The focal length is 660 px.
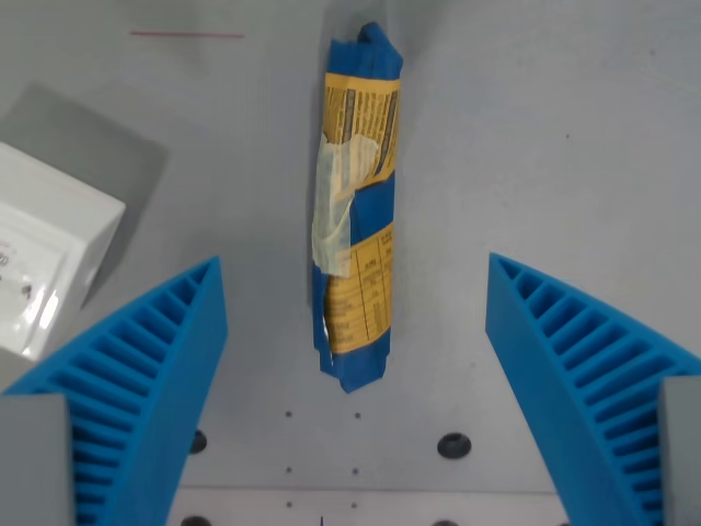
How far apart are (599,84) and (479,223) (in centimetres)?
7.6

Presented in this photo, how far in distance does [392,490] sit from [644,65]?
24.7cm

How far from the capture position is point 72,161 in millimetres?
291

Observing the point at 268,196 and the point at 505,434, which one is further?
the point at 505,434

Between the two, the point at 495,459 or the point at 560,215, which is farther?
the point at 495,459

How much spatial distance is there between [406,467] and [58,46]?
264 millimetres

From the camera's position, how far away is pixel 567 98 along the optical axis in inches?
11.04

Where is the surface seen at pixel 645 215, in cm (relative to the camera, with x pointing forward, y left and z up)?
(30.2, -13.2, 2.5)

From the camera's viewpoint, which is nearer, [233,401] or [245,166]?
[245,166]

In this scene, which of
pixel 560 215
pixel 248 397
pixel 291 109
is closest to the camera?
pixel 291 109

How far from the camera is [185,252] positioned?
0.31 meters

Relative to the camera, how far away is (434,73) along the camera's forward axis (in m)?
0.28

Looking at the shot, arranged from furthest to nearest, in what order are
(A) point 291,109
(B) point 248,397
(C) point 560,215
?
(B) point 248,397
(C) point 560,215
(A) point 291,109

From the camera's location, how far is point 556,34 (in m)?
0.27

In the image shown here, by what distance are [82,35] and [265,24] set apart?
7.4 centimetres

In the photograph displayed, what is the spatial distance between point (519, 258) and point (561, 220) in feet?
0.08

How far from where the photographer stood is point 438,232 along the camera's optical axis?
305 millimetres

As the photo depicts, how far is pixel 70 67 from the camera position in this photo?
0.27 metres

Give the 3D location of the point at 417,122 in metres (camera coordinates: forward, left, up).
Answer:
(0.284, -0.027, 0.063)

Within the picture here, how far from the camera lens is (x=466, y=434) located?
0.35 m

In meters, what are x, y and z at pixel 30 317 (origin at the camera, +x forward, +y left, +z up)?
(0.265, 0.129, -0.019)

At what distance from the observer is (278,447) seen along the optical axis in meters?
0.36

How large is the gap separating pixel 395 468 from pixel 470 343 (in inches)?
3.39
